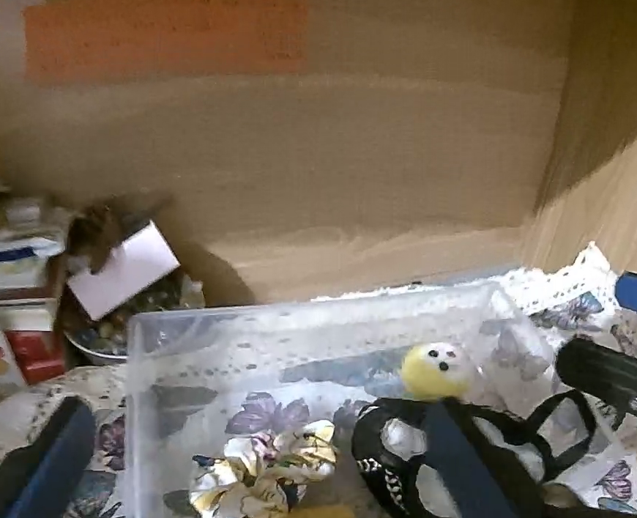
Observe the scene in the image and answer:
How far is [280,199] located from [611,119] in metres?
0.334

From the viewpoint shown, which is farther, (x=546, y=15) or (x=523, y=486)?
(x=546, y=15)

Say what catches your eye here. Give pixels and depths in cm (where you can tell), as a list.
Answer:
- clear plastic box (145,452)
- floral scrunchie (262,470): 19.9 cm

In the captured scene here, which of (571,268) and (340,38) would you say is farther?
(571,268)

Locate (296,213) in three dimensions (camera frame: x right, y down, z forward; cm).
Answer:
(-1.6, -3.4, 33.5)

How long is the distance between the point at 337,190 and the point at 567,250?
0.287 metres

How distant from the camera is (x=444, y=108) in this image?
1.118 feet

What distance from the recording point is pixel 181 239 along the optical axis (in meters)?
0.312

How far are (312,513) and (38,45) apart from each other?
1.033 feet

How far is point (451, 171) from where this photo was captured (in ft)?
1.215

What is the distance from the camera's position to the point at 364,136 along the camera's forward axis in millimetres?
328

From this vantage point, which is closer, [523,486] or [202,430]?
[523,486]

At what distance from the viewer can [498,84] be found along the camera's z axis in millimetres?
348

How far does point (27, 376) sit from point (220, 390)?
133 mm

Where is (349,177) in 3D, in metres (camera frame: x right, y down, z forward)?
(0.024, -0.061, 0.338)

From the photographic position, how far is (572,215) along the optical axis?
1.418 feet

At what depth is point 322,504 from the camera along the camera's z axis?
0.212 meters

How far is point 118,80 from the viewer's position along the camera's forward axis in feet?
0.824
